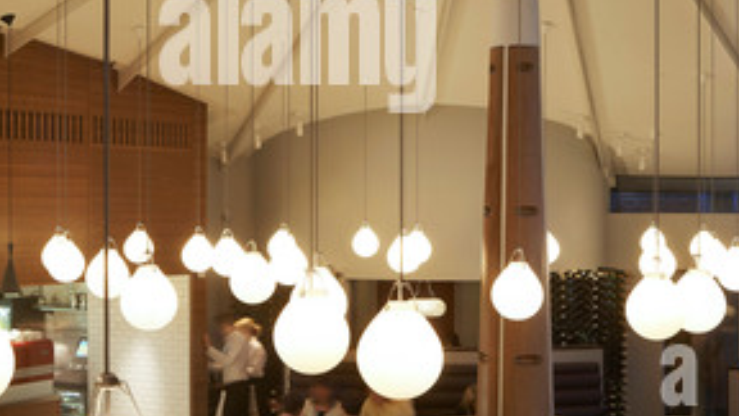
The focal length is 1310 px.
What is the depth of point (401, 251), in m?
8.922
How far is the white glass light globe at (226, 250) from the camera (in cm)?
890.6
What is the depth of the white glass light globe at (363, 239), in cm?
1083.6
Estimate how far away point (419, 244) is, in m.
8.906
